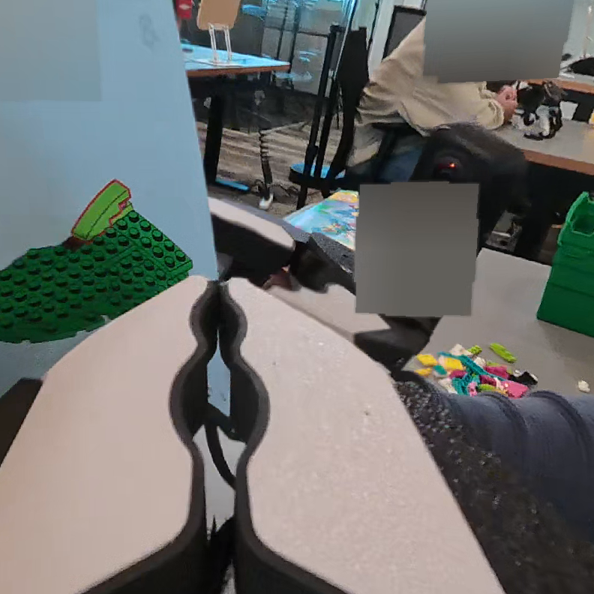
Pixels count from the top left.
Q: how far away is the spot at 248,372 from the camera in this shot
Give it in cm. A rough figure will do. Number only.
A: 10
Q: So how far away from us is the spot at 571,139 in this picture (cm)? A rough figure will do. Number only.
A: 242
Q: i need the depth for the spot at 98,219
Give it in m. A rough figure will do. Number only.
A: 0.14
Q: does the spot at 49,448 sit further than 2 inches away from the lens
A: Yes.
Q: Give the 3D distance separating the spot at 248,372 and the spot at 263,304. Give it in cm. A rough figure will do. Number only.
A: 2
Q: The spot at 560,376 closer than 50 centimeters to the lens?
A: No.
